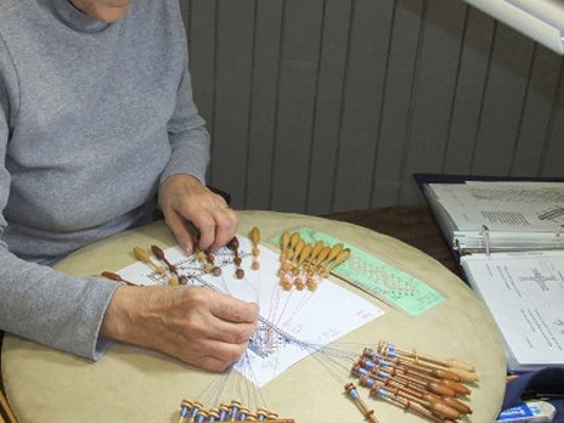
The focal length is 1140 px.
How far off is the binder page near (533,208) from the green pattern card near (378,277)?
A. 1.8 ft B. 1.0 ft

B.

